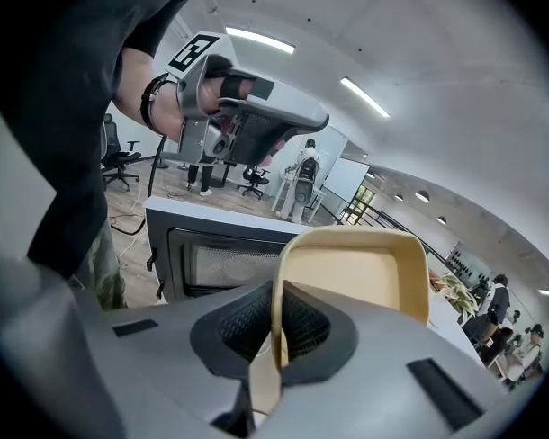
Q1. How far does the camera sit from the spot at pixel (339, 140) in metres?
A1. 3.27 m

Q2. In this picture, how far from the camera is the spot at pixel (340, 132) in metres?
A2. 3.15 m

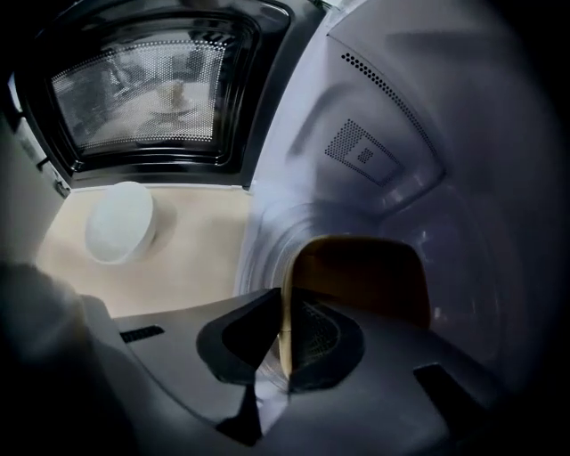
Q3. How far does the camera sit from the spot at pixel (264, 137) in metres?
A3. 0.16 m

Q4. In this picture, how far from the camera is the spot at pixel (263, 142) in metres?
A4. 0.17 m

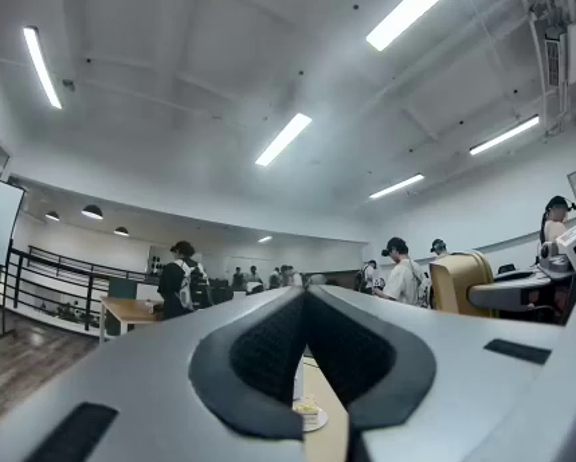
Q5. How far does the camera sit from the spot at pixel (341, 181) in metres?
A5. 4.92 m

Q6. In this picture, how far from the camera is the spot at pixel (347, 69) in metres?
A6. 2.05 m

